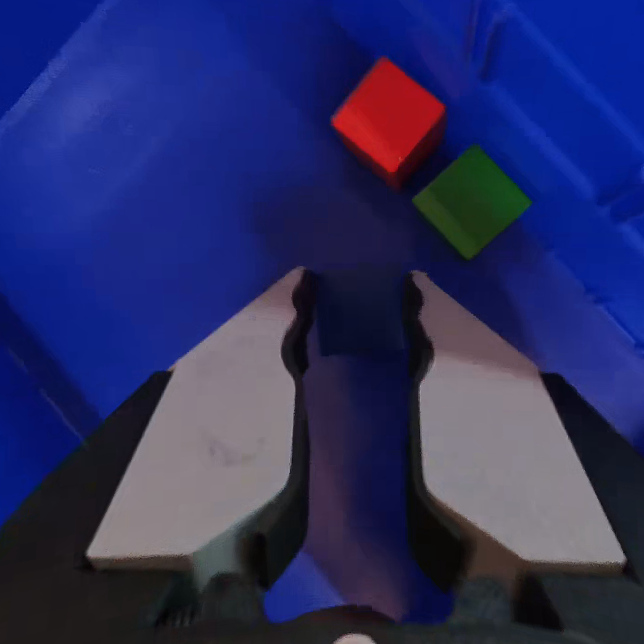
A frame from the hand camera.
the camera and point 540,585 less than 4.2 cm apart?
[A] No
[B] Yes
A
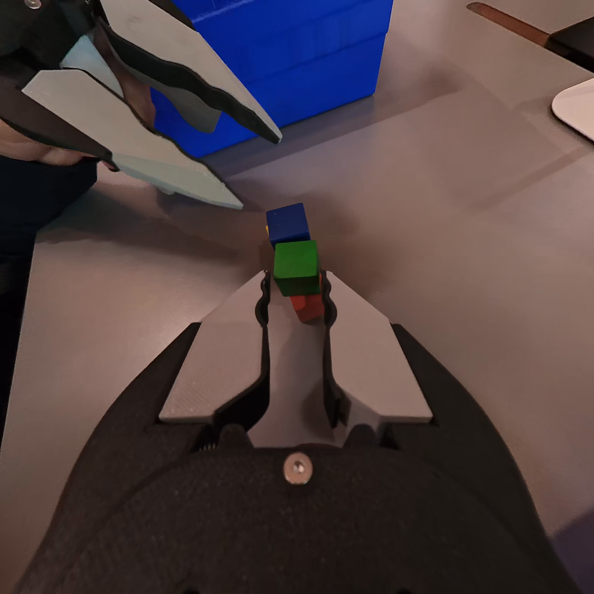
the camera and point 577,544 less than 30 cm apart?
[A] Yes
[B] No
A
